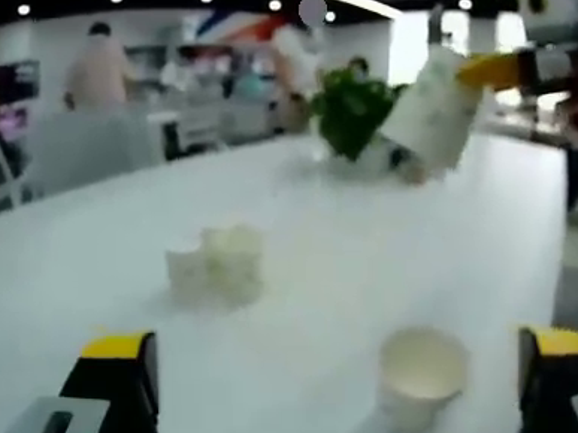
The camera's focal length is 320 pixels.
Please report the distance between the lens and the white paper cup located at x=436, y=118. [metres] Answer in a sentence.
The white paper cup located at x=436, y=118 appears at a camera distance of 0.193 metres.

What's the distance to pixel x=393, y=299 from the camera position? [metres] Answer in a sentence.
Seen from the camera, pixel x=393, y=299 lies at a depth of 0.399 metres.

How far does the green potted plant located at x=354, y=115 sit from the white paper cup located at x=436, y=118? [metres] Answer in a sentence.
The direct distance between the white paper cup located at x=436, y=118 and the green potted plant located at x=354, y=115 works out to 0.596 metres.

Check whether the distance from the camera to the white table located at x=312, y=205 exceeds 1.6 metres.
No

distance camera the green potted plant located at x=354, y=115
[metres] Answer in a sentence.
The distance between the lens and the green potted plant located at x=354, y=115 is 0.756 metres.

depth of pixel x=218, y=245
[metres] Answer in a sentence.
The distance from the camera to pixel x=218, y=245 is 0.386 metres.

